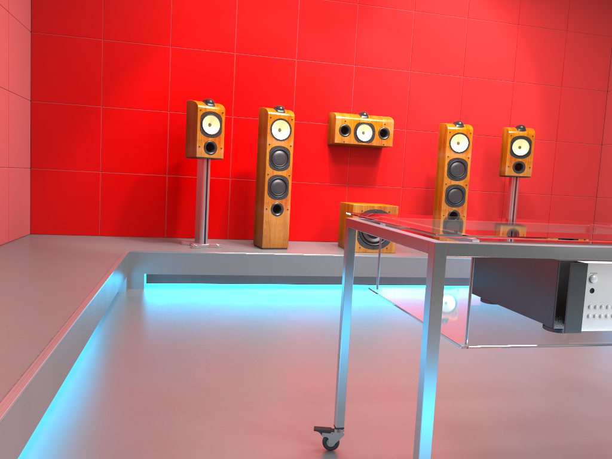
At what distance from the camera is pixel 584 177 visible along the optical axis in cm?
505

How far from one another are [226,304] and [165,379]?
122 cm

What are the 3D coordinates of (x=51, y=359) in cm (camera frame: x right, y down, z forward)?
(-72, 37, 151)

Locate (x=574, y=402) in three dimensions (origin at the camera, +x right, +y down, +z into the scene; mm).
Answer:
(1000, 645, 1977)

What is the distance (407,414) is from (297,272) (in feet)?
6.51

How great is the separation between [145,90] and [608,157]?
4.19 meters

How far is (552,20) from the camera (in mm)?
4806

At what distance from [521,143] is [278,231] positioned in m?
2.10

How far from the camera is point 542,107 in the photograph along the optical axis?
4.88 meters

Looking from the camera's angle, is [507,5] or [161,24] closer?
[161,24]

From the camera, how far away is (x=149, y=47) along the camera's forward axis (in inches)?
161

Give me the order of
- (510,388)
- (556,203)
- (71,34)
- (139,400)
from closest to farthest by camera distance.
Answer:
(139,400) → (510,388) → (71,34) → (556,203)

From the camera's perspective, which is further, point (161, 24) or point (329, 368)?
point (161, 24)

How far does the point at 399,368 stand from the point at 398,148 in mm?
2732

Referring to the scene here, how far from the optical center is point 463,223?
127cm

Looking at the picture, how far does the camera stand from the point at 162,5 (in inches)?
161

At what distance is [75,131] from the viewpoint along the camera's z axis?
4040 mm

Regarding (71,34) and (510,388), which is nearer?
(510,388)

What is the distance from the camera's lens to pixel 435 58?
15.1 feet

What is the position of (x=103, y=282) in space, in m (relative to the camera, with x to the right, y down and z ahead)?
(-0.94, 0.24, 2.45)

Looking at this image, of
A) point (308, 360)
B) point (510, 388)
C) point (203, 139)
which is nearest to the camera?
point (510, 388)

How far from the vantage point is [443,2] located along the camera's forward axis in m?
4.57

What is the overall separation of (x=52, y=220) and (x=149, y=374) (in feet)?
8.27
